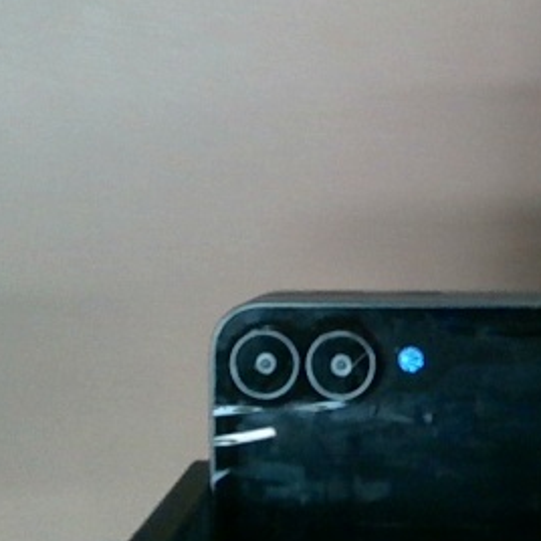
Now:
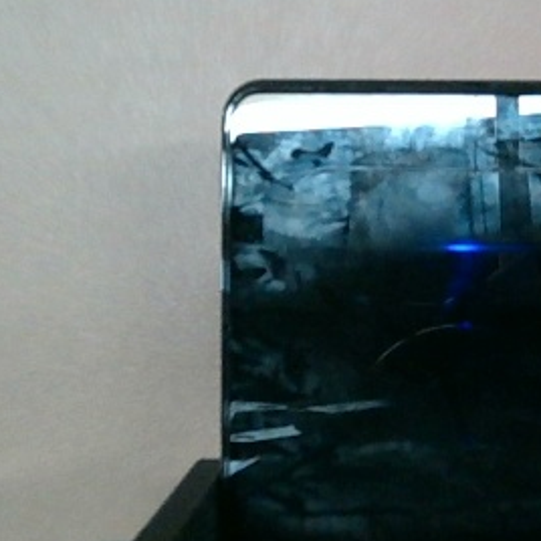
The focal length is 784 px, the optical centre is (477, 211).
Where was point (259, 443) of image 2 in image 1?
moved
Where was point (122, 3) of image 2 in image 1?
out of view
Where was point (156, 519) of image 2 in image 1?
on the gripper
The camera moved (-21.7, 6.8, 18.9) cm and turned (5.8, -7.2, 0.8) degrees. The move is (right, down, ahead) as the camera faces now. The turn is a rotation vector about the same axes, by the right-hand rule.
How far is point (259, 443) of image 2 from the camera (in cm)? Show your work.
Same point in image 1: it moved, so can't triangulate
Depth ≈ 14.1 cm
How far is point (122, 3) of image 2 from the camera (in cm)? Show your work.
Same point in image 1: out of view, so can't triangulate
Depth ≈ 18.6 cm
